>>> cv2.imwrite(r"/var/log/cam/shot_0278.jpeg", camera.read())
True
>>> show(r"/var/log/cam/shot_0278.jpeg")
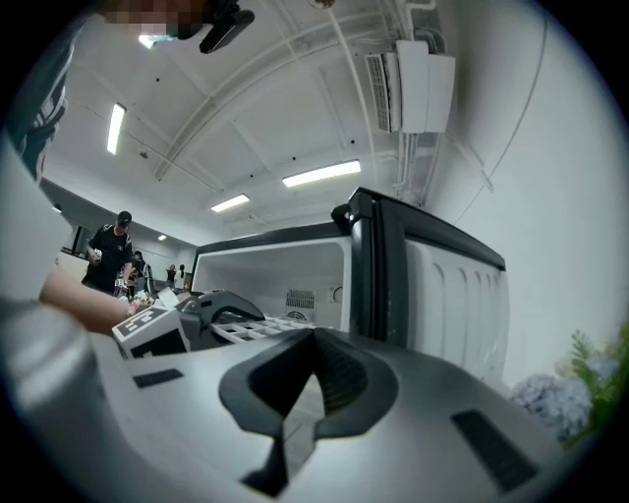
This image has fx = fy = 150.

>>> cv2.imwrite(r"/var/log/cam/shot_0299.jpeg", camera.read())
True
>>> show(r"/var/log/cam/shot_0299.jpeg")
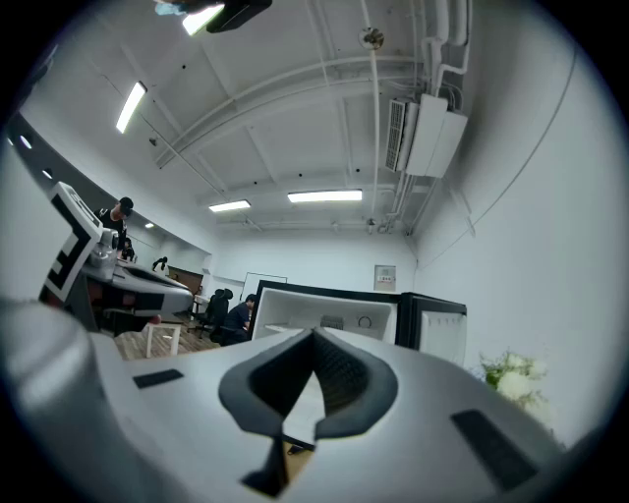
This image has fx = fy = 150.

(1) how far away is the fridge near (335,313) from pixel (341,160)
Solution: 97.3 in.
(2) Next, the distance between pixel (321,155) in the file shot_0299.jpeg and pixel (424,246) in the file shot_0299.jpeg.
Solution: 101.7 in.
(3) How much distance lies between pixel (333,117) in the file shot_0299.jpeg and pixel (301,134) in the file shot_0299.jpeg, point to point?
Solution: 21.7 in.
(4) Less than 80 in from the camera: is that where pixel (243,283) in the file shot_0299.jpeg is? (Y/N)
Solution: N.
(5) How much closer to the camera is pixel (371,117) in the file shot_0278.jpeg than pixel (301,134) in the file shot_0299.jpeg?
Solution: 14.0 in.
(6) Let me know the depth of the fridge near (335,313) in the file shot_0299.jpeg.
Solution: 21.0 in.
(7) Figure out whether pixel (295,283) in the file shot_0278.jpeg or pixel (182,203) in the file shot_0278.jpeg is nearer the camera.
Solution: Pixel (295,283) in the file shot_0278.jpeg.
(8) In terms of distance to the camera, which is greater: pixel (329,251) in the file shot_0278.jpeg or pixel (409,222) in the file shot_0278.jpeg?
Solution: Pixel (329,251) in the file shot_0278.jpeg.
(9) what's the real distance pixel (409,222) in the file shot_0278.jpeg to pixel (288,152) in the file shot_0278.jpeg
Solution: 112.6 in.
